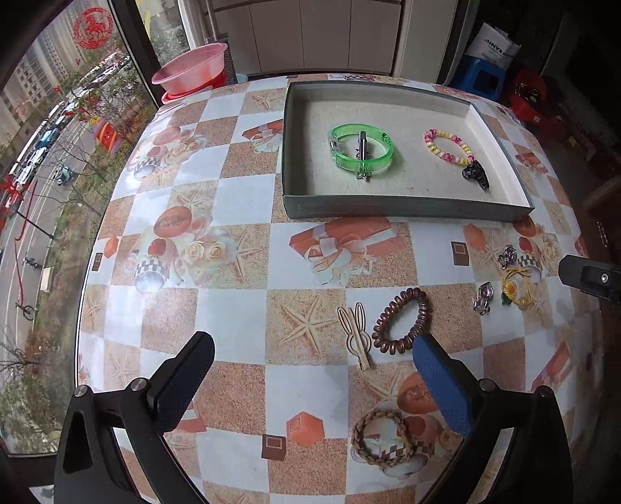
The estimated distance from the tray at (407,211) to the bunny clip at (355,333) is 12.2 cm.
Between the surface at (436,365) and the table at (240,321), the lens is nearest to the surface at (436,365).
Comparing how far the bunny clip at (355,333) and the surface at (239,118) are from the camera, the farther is the surface at (239,118).
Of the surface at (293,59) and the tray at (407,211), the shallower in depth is the tray at (407,211).
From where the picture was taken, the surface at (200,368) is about 9.0 cm away.
